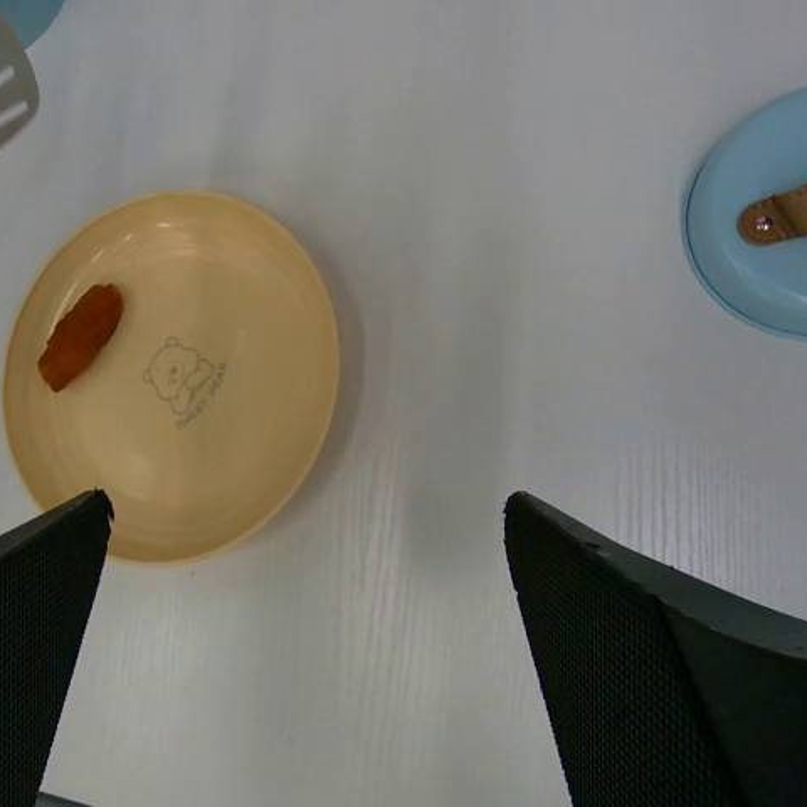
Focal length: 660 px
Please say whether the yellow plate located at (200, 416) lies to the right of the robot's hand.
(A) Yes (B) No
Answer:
B
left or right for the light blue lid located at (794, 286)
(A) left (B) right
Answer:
B
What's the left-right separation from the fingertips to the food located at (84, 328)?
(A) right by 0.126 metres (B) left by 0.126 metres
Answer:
B
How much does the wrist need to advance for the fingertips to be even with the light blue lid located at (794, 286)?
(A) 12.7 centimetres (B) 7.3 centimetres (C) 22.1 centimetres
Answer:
A
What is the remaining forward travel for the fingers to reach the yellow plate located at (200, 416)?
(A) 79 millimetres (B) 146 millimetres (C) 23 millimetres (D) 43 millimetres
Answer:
B
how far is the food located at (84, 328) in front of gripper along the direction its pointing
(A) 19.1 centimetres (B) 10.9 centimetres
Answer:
A
